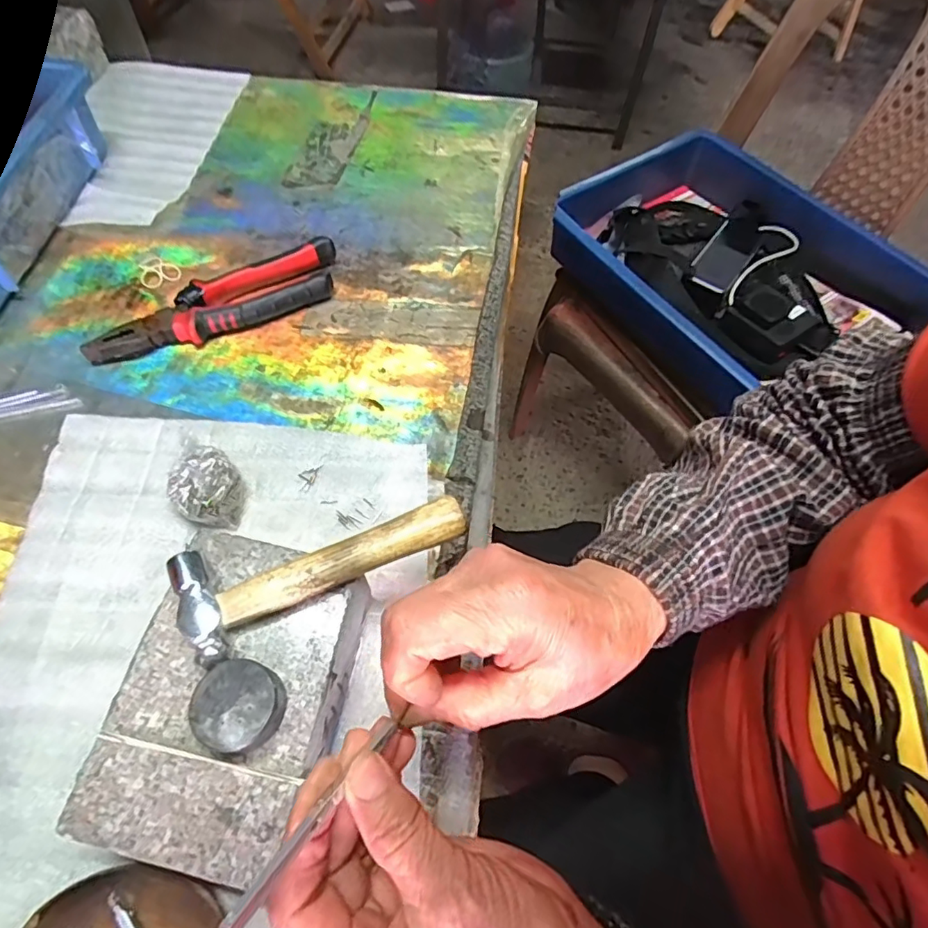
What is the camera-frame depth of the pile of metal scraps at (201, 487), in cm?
36.8
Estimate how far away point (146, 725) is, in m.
0.259
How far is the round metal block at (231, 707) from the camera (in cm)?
25.2
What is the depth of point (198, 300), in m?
0.446
